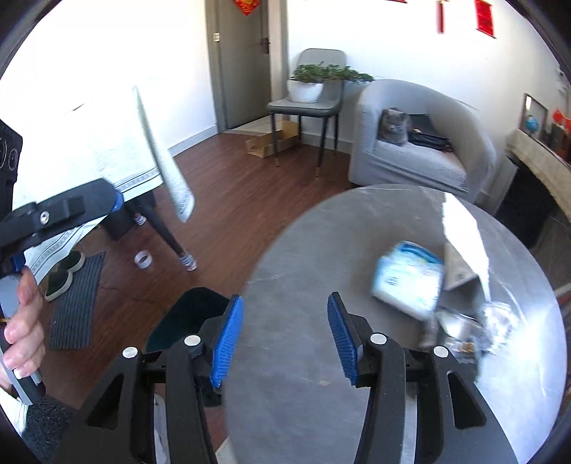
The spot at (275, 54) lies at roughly 77.2 inches from the camera.
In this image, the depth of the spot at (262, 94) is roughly 88.3 inches.
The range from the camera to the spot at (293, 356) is 5.7 inches.
